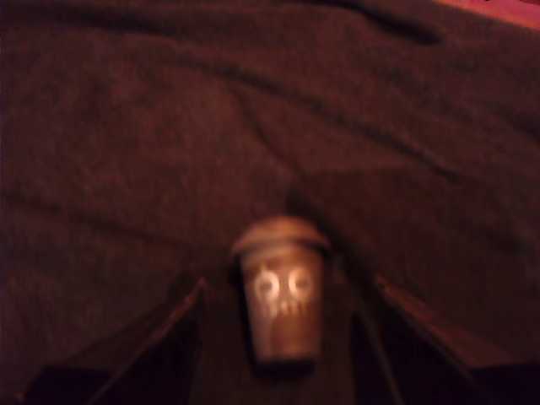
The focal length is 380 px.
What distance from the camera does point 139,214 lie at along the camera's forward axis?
6.66 inches

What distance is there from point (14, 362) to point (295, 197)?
124 mm

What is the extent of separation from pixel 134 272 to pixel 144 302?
0.014 meters

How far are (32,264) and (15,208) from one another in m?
0.032

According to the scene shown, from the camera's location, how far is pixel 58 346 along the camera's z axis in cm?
13.4

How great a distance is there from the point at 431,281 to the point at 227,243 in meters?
0.085

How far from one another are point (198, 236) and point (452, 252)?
108mm

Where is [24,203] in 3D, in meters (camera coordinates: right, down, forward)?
(-0.108, 0.000, 0.170)

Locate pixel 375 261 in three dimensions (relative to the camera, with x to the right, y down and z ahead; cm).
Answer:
(4.4, 2.5, 16.0)

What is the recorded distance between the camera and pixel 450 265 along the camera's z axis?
16.0cm

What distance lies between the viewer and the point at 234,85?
0.755 ft

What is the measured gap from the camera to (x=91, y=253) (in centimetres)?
15.7

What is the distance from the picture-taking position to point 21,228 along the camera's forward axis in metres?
0.163

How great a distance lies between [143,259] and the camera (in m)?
0.156

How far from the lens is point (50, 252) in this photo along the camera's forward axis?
15.6 centimetres

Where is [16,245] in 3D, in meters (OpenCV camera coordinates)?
(-0.103, 0.017, 0.158)

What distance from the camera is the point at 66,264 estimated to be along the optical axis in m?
0.153

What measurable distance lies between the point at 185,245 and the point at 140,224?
0.023 meters
